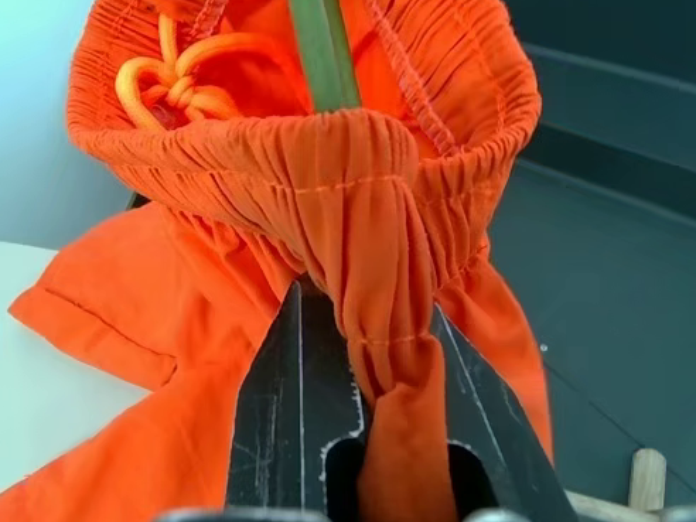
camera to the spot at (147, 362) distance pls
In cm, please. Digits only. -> 24.4
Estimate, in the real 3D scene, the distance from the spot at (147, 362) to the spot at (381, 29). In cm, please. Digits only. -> 18.9
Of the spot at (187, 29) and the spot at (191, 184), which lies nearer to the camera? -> spot at (191, 184)
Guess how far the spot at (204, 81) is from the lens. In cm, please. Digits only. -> 13.1
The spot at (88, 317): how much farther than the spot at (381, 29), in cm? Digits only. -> 15.1
